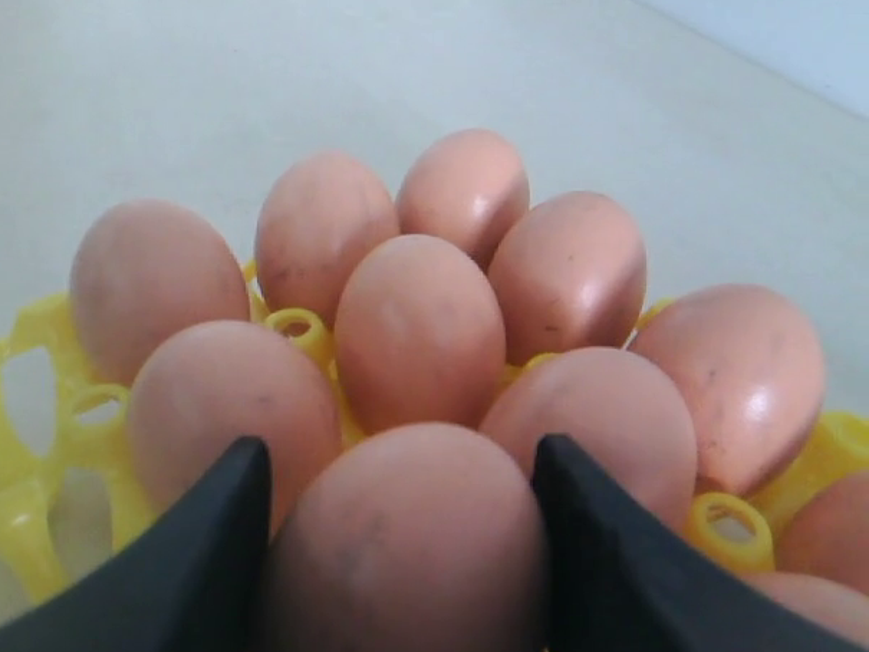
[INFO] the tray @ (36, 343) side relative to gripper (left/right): left
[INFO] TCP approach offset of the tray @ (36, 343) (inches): 2.8
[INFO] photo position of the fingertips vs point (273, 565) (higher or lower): higher
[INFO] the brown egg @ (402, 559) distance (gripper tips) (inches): 1.2
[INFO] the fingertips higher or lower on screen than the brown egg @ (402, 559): higher
